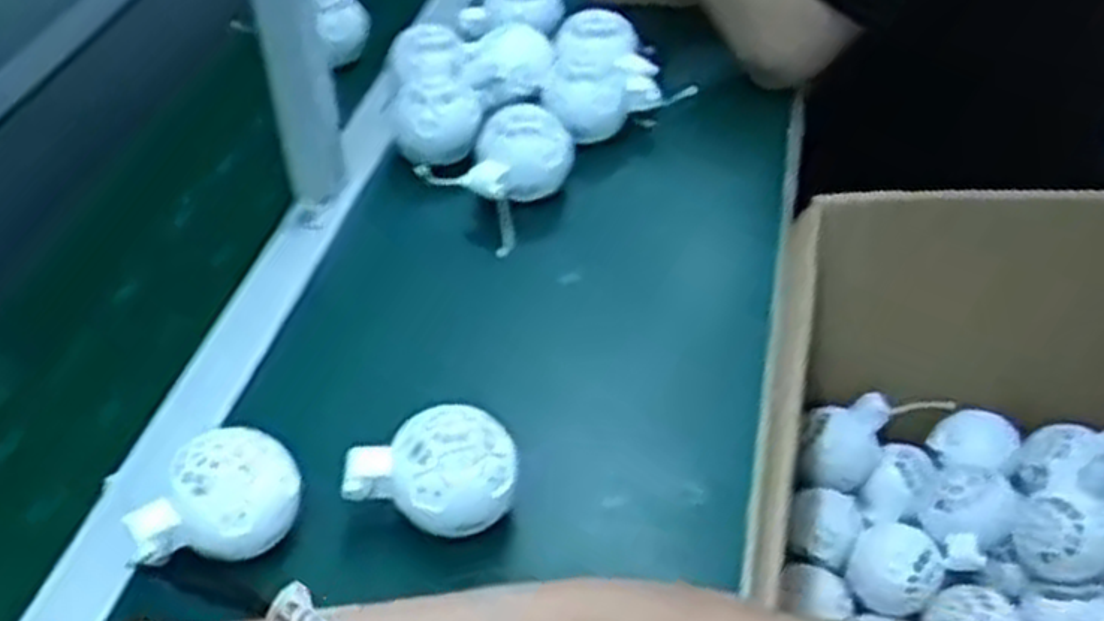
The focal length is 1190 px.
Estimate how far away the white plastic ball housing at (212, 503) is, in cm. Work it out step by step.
Edge pixels: (124, 515), (297, 514)
True size: about 8.5 cm
Size in pixels = sqrt((297 - 124)^2 + (515 - 514)^2) = 173 px
Distance from the camera = focal length * true size / size in pixels = 1190 * 8.5 / 173 = 58.5 cm
